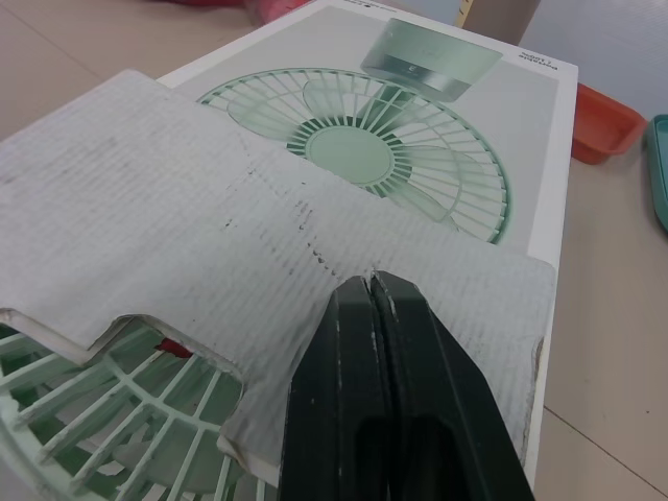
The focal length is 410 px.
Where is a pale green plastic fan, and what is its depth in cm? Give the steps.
Pixel: (365, 127)
Opposite edges: (249, 75), (508, 196)
Apparent size = √((508 - 249)² + (196 - 75)²) = 286 px
Real size ≈ 11.3 cm
Distance = focal length × real size / apparent size = 410 × 11.3 / 286 = 16.2 cm
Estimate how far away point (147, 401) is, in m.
0.089
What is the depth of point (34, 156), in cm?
11.7
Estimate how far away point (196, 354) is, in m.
0.093
